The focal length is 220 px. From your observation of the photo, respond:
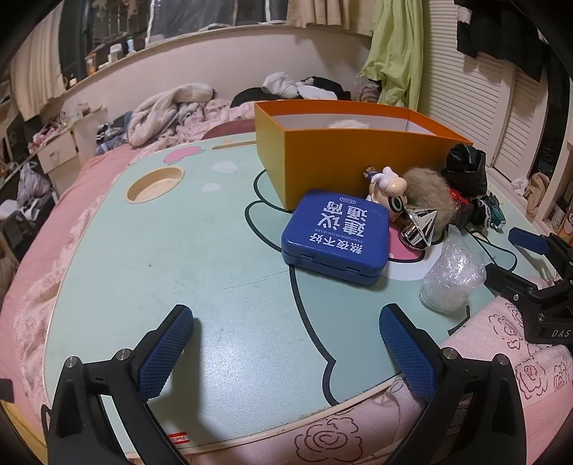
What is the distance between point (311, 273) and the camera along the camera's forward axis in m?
0.14

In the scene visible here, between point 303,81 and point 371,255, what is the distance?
1.30 m

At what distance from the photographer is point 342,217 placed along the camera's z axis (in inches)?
5.44

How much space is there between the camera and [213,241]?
0.16 meters

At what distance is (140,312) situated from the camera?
0.12 m

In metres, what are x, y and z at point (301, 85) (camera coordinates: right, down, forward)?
(0.085, -0.855, 0.974)

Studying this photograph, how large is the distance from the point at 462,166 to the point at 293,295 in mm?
182

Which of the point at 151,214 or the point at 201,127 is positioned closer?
the point at 151,214

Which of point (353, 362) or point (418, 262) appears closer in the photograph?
point (353, 362)

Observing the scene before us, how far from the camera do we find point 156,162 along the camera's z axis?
0.27 m

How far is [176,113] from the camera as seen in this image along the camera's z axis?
91.8cm

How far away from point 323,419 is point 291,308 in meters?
0.06

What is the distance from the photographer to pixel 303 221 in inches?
5.37

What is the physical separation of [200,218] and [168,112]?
110.6cm

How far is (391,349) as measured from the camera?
90 millimetres

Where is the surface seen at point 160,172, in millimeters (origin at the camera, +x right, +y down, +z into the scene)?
(-167, -93, 248)

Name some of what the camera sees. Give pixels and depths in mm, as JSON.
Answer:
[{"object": "table", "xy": [143, 250], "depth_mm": 152}]

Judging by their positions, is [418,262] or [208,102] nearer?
[418,262]
